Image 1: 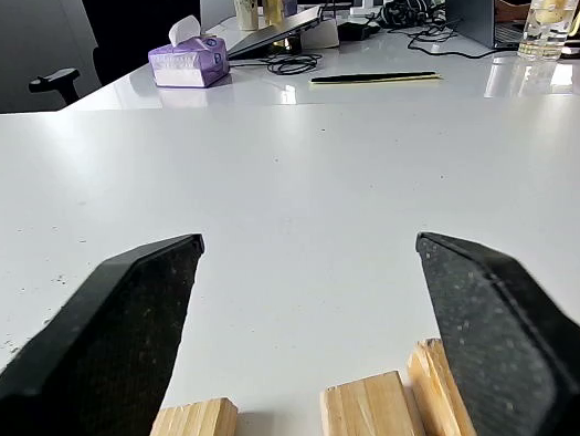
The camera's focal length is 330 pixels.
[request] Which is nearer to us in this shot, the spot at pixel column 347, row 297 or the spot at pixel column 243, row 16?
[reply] The spot at pixel column 347, row 297 is closer.
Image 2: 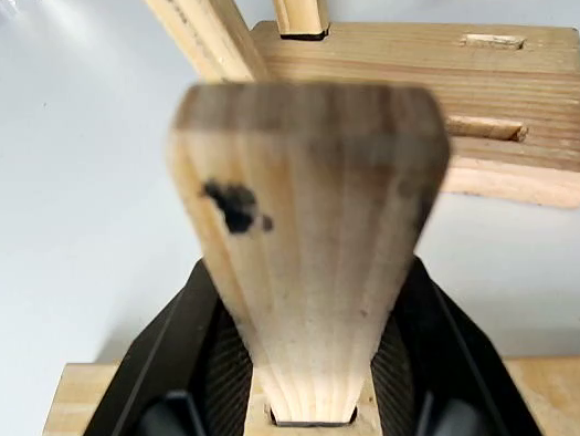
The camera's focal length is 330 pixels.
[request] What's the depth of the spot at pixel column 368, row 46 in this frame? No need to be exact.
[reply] It's roughly 239 mm from the lens.
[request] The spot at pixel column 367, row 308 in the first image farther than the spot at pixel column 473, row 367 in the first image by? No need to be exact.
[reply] 142 mm.
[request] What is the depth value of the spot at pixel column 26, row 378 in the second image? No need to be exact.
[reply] 163 mm.
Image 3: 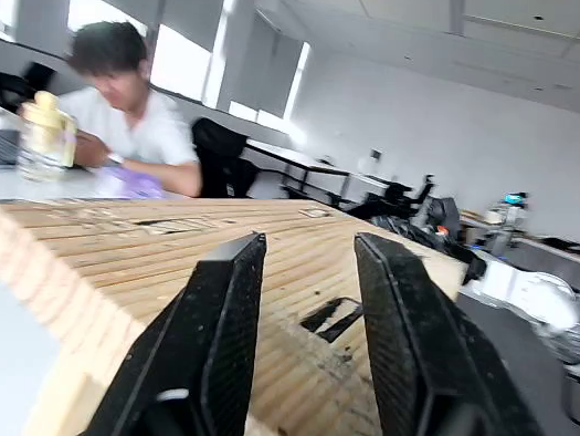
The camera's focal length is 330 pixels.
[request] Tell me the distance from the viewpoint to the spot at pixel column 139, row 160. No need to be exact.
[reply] Looks like 990 mm.
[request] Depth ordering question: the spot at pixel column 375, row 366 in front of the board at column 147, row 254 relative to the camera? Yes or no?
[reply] Yes
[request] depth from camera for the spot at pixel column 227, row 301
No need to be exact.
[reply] It's 66 mm away.
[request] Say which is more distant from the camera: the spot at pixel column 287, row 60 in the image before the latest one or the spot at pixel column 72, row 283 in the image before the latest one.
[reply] The spot at pixel column 287, row 60 in the image before the latest one is the more distant one.
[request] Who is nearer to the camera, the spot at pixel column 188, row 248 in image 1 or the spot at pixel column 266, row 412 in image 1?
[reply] The spot at pixel column 188, row 248 in image 1 is nearer the lens.
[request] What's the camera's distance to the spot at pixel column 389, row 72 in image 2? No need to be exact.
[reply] Maybe 217 mm.
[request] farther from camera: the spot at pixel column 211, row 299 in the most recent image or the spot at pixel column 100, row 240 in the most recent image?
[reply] It's the spot at pixel column 100, row 240 in the most recent image.
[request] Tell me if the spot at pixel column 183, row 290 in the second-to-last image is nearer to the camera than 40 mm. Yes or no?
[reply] No
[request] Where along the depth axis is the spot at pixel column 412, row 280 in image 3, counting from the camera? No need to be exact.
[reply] Depth: 69 mm.
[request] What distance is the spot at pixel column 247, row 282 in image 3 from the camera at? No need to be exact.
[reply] Approximately 79 mm.
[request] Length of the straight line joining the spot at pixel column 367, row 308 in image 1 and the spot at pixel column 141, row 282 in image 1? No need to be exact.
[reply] Straight line: 167 mm.
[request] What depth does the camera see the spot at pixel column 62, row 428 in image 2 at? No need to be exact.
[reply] Somewhere near 134 mm.
